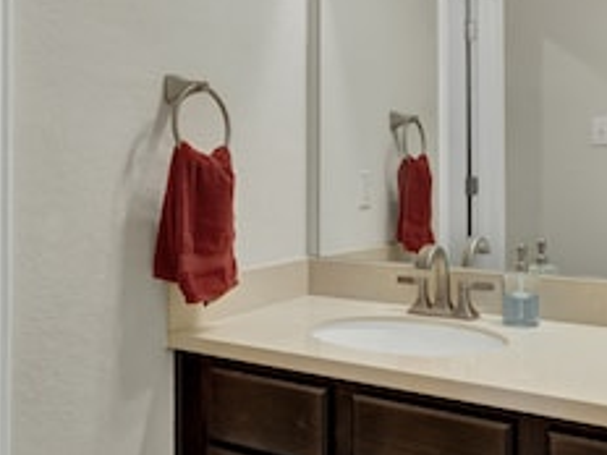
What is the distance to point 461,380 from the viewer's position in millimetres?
1208

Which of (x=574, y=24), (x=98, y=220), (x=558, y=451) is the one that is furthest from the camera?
(x=574, y=24)

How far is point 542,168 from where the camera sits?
172cm

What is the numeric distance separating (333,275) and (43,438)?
88 cm

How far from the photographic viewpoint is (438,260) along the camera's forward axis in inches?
67.7

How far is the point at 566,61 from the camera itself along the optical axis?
1.67 metres

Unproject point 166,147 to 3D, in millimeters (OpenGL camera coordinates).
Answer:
(-303, 182, -1541)

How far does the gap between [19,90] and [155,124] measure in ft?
1.11

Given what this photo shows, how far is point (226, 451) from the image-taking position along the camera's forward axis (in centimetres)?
153

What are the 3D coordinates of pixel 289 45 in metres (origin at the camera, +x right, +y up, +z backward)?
(-0.04, 0.50, -1.89)

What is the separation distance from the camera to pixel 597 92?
1.65 meters

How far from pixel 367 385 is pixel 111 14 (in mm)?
874

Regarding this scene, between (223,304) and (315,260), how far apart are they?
373mm

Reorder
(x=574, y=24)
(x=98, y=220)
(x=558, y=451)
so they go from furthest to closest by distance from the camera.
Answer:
(x=574, y=24) > (x=98, y=220) > (x=558, y=451)

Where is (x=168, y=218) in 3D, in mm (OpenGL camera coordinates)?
(-281, 26, -1471)

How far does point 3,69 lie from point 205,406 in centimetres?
81

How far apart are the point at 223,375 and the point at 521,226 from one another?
800 mm

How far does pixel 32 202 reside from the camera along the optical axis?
4.13 feet

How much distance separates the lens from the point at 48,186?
1287mm

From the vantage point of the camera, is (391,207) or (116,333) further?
(391,207)

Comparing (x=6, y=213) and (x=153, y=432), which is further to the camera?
(x=153, y=432)

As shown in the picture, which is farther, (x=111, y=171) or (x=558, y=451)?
(x=111, y=171)

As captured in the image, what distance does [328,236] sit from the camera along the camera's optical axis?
1980 mm
